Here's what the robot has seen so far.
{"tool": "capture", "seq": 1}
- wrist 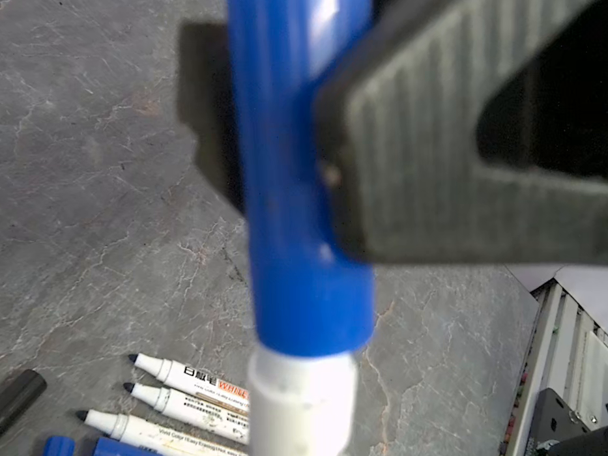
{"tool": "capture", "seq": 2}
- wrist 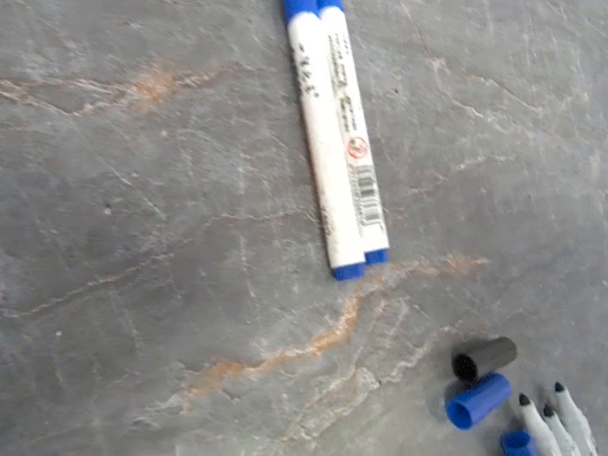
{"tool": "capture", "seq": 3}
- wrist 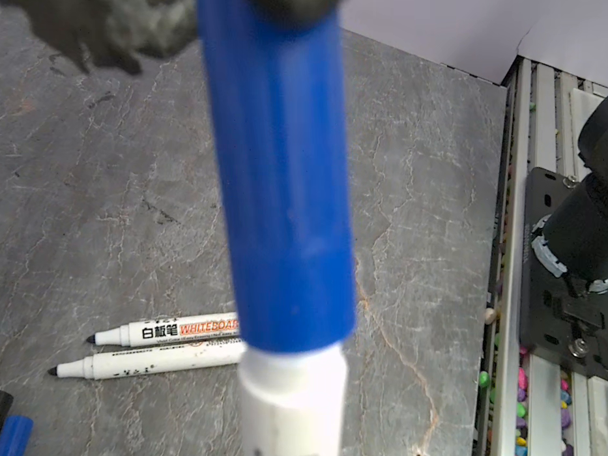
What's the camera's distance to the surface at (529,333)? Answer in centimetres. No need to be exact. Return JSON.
{"result_cm": 31}
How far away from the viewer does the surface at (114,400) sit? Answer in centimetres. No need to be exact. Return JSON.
{"result_cm": 23}
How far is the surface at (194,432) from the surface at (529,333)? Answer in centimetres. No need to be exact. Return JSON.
{"result_cm": 24}
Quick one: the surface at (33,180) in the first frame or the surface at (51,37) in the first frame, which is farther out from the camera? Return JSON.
{"result": "surface at (51,37) in the first frame"}
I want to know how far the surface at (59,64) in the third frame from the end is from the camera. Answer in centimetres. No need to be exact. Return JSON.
{"result_cm": 35}
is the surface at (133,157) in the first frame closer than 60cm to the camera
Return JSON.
{"result": true}
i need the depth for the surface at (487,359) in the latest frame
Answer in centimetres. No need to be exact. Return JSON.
{"result_cm": 31}
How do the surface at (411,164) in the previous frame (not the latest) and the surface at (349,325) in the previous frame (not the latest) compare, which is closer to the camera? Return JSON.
{"result": "surface at (349,325) in the previous frame (not the latest)"}
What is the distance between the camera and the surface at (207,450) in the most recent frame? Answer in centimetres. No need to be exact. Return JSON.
{"result_cm": 23}
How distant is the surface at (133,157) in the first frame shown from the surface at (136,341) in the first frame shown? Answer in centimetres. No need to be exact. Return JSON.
{"result_cm": 15}
